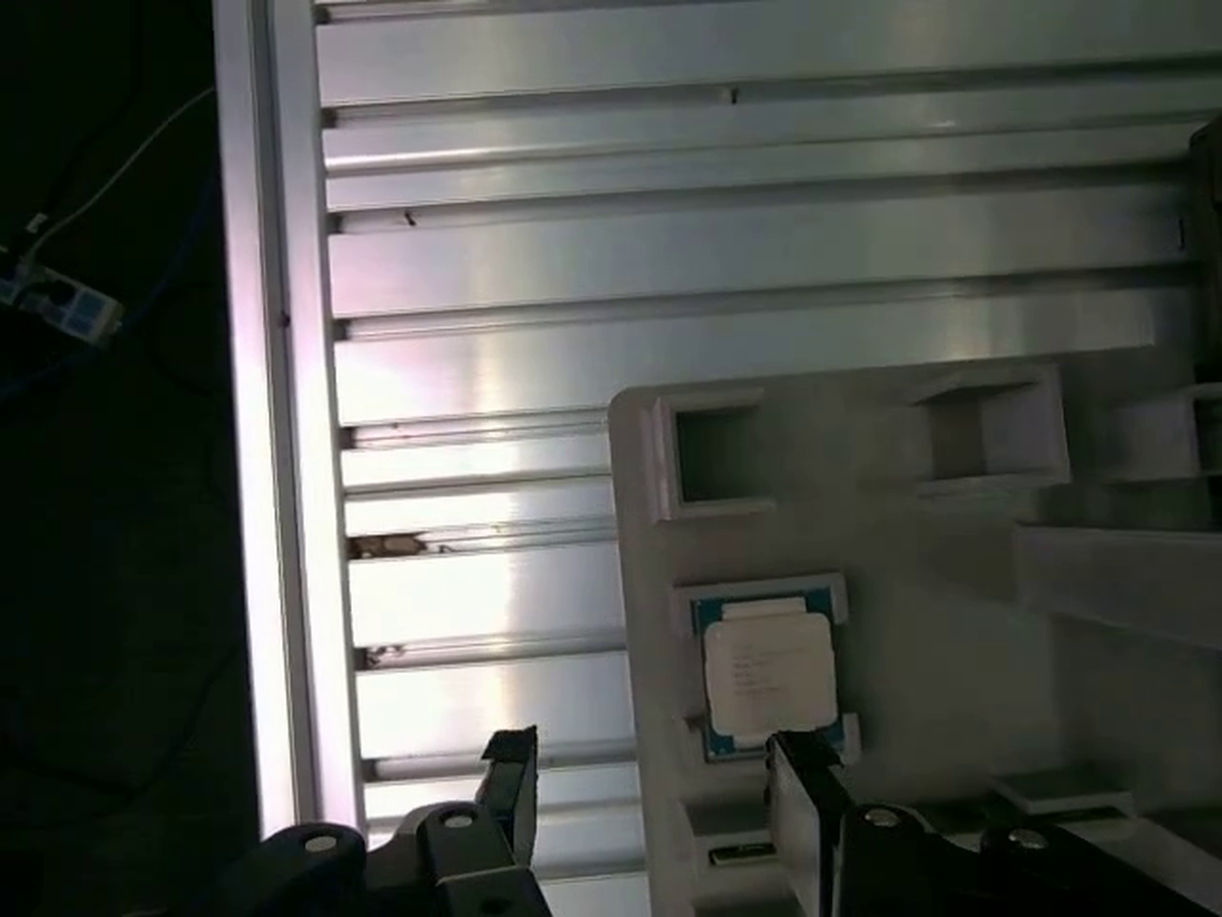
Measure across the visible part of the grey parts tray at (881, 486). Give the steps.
True size ≈ 15.4 cm
Opposite edges: (900, 369), (935, 799)
Size in pixels = √((935 − 900)² + (799 − 369)²) = 431 px
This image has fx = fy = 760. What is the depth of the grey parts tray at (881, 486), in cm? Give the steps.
Depth = focal length × true size / size in pixels = 760 × 15.4 / 431 = 27.2 cm
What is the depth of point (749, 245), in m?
0.278
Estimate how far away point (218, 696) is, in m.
1.066
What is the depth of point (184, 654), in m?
1.066
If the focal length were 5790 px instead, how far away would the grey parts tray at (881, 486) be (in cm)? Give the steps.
Depth = focal length × true size / size in pixels = 5790 × 15.4 / 431 = 206.9 cm
